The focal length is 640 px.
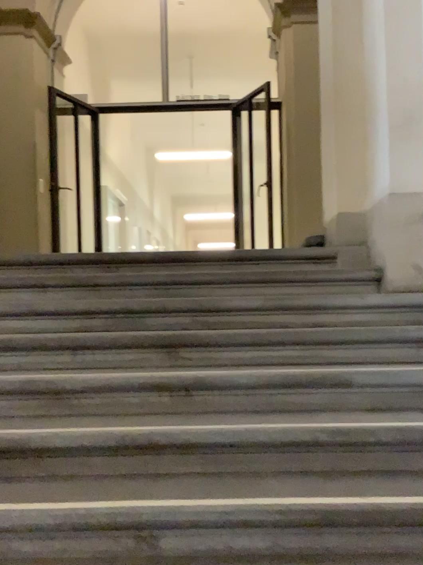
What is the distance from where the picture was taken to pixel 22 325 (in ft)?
9.13

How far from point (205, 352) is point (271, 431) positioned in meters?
0.60

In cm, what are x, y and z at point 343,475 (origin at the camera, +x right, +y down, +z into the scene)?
(40, 58, 189)

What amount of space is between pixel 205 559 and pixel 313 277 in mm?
1908

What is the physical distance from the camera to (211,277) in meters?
3.32

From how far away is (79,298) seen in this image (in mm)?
3071

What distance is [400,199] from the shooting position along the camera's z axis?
10.1 feet

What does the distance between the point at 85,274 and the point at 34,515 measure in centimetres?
182

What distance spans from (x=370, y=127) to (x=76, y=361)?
193 centimetres

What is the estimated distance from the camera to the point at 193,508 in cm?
168

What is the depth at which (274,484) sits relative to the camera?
180 centimetres

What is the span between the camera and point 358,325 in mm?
2723

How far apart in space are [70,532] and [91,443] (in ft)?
1.18

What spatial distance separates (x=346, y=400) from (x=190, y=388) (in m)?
0.56

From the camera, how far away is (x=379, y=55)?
126 inches

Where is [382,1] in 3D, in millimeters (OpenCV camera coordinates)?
(840, -1374, 3217)

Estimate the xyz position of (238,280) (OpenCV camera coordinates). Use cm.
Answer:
(14, -1, 327)

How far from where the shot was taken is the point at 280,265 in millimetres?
3495
